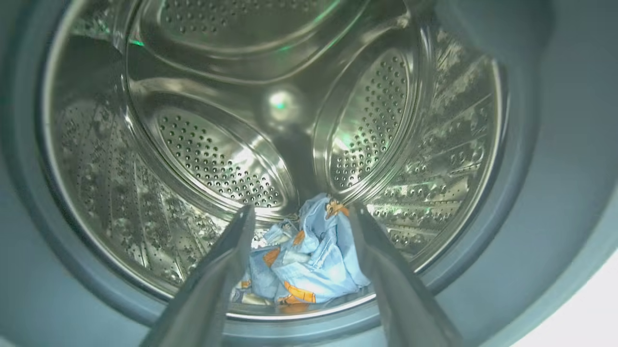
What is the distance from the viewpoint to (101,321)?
7.07 inches

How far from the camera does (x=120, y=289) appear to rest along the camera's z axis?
216 millimetres

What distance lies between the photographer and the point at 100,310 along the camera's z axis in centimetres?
18.5

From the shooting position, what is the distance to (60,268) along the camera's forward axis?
0.552 feet

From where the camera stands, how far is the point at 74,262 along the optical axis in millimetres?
186

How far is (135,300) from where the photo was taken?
21.9 cm

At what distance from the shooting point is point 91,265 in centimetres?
20.4

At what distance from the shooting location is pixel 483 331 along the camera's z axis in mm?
136
